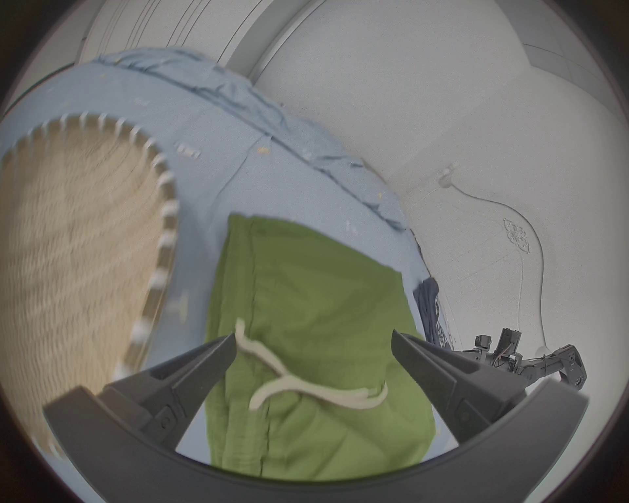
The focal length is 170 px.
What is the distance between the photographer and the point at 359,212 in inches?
22.48

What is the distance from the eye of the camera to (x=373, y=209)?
2.305 ft

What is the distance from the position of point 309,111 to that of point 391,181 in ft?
3.39

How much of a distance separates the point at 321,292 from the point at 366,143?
163.4 cm

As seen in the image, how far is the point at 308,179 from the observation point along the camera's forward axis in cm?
43.9

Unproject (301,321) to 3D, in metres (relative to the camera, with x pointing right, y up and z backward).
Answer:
(-0.013, -0.071, -0.165)

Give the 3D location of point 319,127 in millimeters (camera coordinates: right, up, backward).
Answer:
(22, 543, -641)

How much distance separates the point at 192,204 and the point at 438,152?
1.79m

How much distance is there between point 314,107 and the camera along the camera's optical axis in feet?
3.72

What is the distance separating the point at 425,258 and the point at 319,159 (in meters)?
0.85

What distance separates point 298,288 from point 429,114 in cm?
188.6

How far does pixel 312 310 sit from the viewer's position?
179mm

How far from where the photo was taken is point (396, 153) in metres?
1.43

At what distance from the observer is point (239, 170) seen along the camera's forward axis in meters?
0.28

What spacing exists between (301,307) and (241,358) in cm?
7.8

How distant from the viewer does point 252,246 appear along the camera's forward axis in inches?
7.20

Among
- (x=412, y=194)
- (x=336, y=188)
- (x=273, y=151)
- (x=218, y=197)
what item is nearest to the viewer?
(x=218, y=197)

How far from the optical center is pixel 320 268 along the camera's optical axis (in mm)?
233

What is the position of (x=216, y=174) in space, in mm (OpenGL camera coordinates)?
(-157, 124, -235)

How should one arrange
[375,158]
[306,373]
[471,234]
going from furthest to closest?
[375,158] > [471,234] > [306,373]

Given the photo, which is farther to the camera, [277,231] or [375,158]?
[375,158]

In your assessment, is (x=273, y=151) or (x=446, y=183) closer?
(x=273, y=151)
